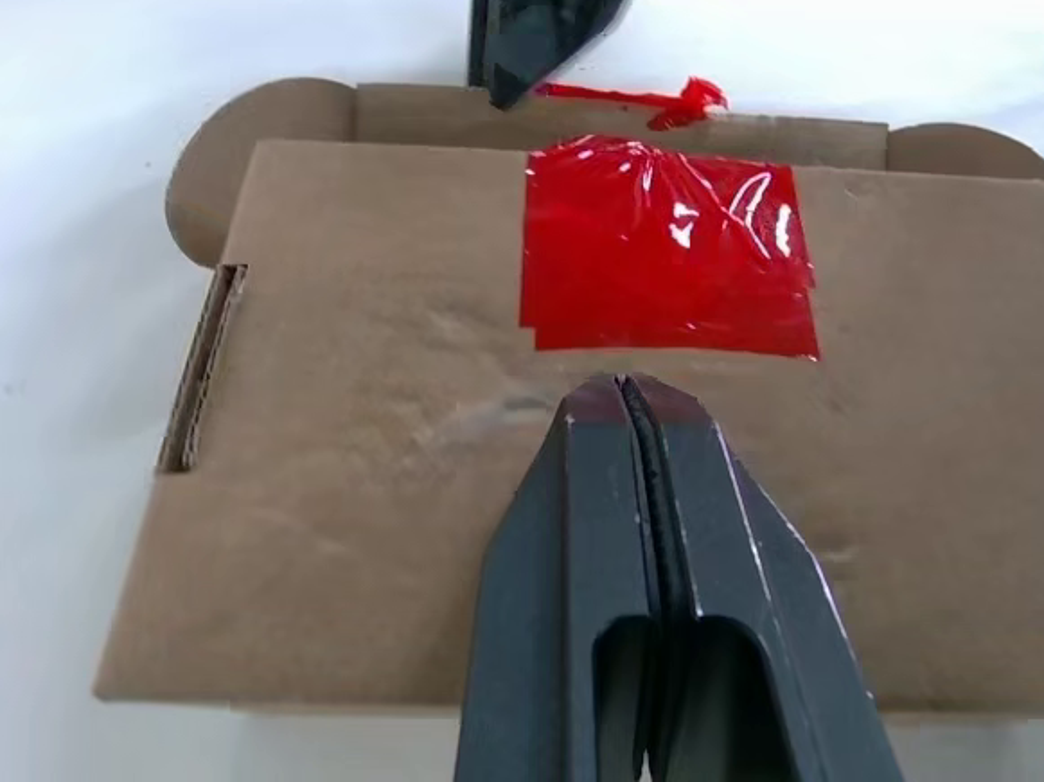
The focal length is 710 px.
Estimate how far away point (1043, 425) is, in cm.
10.7
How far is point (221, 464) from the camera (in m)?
0.095
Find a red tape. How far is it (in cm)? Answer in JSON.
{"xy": [669, 250], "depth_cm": 11.9}
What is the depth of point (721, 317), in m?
0.113
